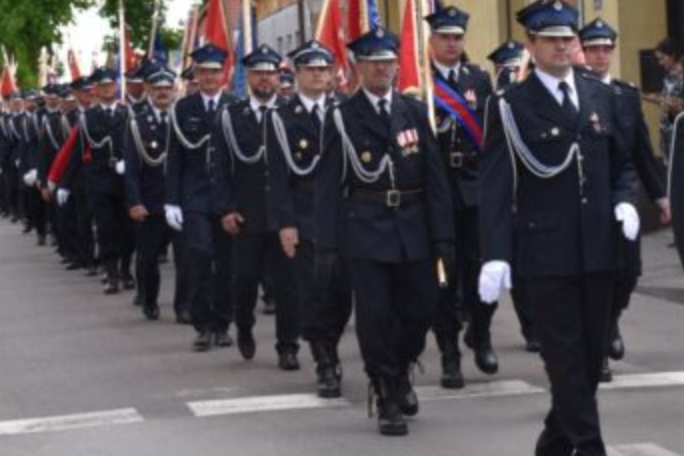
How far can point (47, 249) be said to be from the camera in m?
26.0

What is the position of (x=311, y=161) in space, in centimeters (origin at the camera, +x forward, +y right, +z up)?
(1241, -19, 42)

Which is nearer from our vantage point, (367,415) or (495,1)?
(367,415)

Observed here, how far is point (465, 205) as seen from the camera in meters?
12.0

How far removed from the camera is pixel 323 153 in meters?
10.4

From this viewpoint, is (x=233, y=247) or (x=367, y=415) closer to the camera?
(x=367, y=415)

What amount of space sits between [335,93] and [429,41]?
3033mm

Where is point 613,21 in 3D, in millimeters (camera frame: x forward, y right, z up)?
(23586, 3220, 2460)

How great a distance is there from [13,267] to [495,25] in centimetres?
899

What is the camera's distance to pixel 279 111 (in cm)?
1241

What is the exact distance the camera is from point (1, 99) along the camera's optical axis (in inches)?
1613

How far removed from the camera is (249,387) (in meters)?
11.9

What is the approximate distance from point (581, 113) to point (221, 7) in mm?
10860

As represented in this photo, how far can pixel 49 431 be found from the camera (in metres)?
10.4

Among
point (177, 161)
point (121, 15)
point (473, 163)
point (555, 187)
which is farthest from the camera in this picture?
point (121, 15)

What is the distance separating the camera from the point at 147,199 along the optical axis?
52.7ft

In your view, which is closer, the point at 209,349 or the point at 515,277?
the point at 515,277

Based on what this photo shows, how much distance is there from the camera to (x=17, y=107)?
33.3m

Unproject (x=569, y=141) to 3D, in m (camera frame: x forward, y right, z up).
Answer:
(8.27, 0.94, 0.36)

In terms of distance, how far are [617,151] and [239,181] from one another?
510 cm

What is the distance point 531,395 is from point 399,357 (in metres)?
1.16

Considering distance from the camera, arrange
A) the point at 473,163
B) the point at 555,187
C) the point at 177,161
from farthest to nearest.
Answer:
the point at 177,161
the point at 473,163
the point at 555,187

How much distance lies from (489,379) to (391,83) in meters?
2.21
